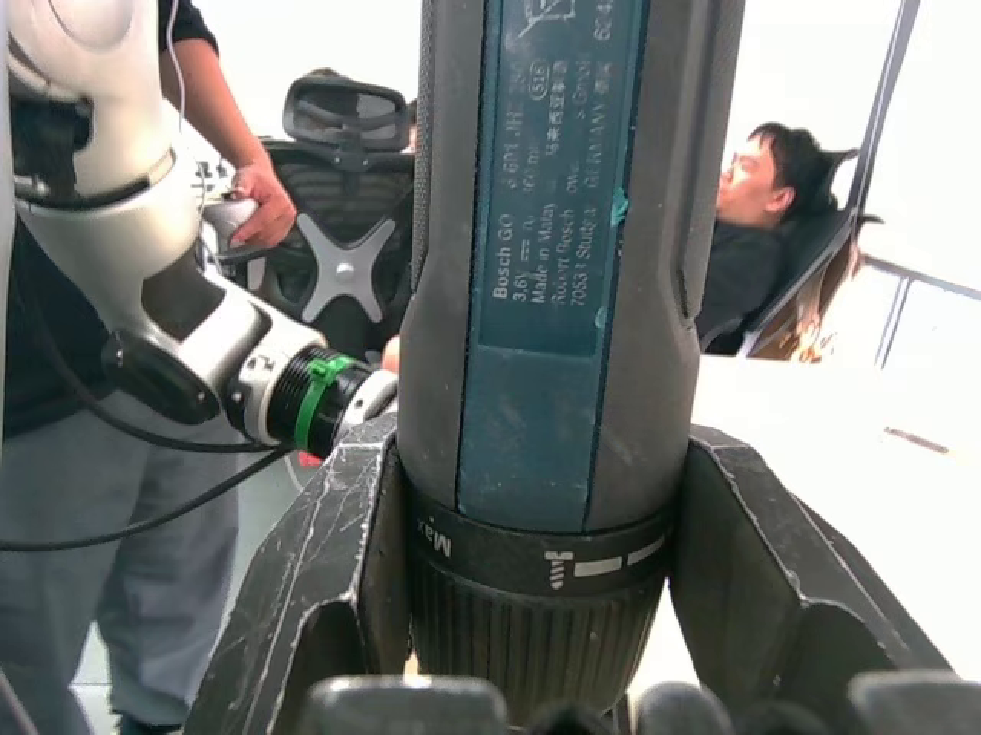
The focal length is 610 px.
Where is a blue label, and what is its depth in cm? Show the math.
Location: (560, 72)
Edges: (475, 258), (616, 266)
Span in the image = sqrt((616 - 475)^2 + (266 - 258)^2) = 141 px
True span: about 1.5 cm
Distance = focal length * true span / span in the image = 610 * 1.5 / 141 = 6.5 cm
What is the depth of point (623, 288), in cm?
6.3
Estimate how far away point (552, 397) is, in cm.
6.6
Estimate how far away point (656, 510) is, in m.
0.075
